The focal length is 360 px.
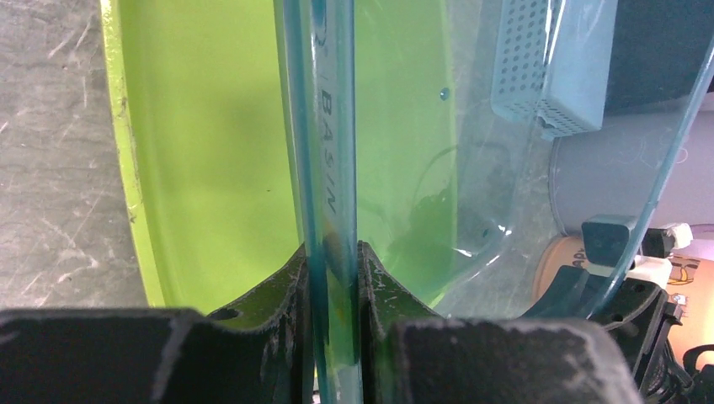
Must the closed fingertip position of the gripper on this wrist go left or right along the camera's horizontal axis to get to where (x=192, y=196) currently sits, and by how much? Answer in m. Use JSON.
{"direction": "left", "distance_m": 0.125}

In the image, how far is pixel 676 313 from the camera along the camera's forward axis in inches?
10.43

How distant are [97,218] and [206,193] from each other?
7.7 cm

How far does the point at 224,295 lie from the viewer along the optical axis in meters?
0.312

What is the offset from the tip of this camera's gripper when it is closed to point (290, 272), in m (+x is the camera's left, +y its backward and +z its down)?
(0.013, 0.044, 0.002)

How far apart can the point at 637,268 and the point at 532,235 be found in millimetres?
347

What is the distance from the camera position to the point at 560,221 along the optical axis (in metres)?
0.682

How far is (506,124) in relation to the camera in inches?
21.97

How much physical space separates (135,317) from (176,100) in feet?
0.937

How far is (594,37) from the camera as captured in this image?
55.1cm

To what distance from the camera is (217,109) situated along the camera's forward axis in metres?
0.298

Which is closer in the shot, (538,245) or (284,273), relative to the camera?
(284,273)

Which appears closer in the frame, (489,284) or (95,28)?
(95,28)

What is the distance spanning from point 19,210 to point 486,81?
529mm

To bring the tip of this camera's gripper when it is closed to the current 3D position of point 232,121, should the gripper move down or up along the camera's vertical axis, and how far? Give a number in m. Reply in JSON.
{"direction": "up", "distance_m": 0.087}

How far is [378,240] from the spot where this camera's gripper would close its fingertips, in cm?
26.5

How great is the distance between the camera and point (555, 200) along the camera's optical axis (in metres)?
0.670

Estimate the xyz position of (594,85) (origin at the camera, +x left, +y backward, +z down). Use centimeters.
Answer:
(-36.9, -55.8, -18.4)

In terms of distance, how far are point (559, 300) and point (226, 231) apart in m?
0.288

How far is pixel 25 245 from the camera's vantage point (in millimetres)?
232

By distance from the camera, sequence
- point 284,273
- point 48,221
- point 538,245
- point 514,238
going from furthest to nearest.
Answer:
1. point 538,245
2. point 514,238
3. point 48,221
4. point 284,273

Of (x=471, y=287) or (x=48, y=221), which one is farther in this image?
(x=471, y=287)

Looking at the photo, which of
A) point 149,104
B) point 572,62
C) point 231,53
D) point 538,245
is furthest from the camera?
point 538,245

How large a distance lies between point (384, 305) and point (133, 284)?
0.259m

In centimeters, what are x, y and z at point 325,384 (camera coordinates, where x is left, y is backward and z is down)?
(1.0, -12.2, 6.1)

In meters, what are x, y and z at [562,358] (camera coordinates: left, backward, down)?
(-0.018, -0.032, 0.014)

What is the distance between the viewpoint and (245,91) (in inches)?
12.26
